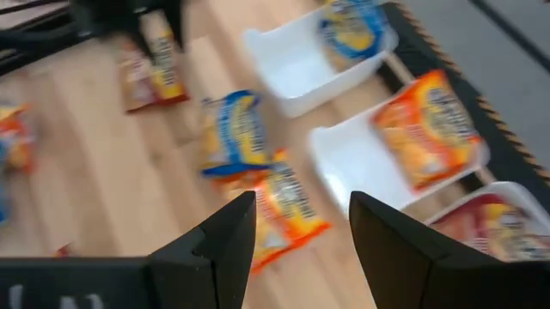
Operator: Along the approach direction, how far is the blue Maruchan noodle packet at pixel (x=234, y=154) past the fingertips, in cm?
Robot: Around 27.3 cm to go.
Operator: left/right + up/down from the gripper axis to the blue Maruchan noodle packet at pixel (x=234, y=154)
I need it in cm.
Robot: The alignment correction needed for the blue Maruchan noodle packet at pixel (x=234, y=154) in the gripper frame is 7.5 cm to the left and 8.0 cm down.
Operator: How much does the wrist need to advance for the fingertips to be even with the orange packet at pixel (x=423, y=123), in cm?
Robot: The orange packet at pixel (x=423, y=123) is 26.9 cm ahead.
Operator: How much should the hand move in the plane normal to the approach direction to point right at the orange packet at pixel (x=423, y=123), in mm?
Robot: In the gripper's frame, pointing the fingers straight at the orange packet at pixel (x=423, y=123) calls for a shift of 183 mm to the right and 33 mm down.
